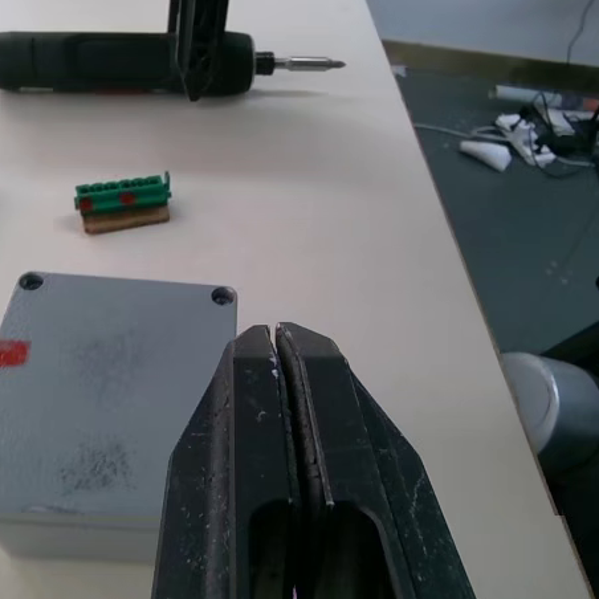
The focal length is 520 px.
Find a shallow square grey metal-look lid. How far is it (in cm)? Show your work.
Pixel: (100, 367)
Edges: (47, 521), (136, 280)
Apparent span = sqrt((136 - 47)^2 + (521 - 280)^2) = 257 px
Actual span ≈ 7.2 cm
Depth = focal length * actual span / apparent span = 520 * 7.2 / 257 = 14.6 cm
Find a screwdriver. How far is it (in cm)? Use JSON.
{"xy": [17, 61], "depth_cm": 29.6}
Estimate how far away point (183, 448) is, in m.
0.07
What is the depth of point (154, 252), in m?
0.24
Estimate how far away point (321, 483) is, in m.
0.06
